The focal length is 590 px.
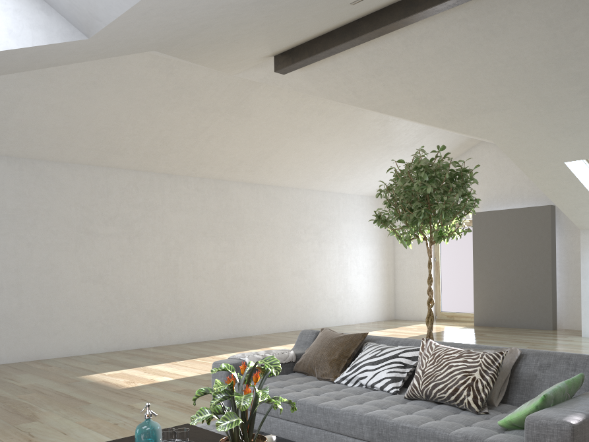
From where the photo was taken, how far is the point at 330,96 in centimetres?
764

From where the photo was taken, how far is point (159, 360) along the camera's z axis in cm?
778

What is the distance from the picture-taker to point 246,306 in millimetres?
10517

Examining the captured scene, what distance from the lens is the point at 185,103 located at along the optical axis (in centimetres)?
813

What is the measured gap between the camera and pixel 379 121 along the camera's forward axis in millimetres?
9918

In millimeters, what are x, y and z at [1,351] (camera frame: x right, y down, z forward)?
(-3883, 1745, 7876)

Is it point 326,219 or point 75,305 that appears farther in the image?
point 326,219

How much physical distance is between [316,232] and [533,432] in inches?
378

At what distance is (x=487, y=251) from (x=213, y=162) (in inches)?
215

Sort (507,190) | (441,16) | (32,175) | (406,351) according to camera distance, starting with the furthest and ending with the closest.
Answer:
1. (507,190)
2. (32,175)
3. (441,16)
4. (406,351)

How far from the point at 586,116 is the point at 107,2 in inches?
212

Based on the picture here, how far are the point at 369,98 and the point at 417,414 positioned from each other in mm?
5190

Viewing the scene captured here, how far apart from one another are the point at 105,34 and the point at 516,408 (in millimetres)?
3070

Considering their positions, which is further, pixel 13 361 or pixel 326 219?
pixel 326 219

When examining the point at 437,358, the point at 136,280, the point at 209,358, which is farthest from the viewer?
the point at 136,280

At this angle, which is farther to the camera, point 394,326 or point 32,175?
point 394,326

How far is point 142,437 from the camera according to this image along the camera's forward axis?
2.56 m

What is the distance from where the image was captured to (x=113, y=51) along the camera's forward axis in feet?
13.3

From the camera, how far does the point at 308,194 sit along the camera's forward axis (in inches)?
461

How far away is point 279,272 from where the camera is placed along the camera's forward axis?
11078 millimetres

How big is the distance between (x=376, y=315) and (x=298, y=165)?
4135 mm

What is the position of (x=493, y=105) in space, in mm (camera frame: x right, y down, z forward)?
(2297, -1334, 6817)

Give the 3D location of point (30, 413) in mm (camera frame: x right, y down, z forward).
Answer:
(-2231, 1623, 4938)
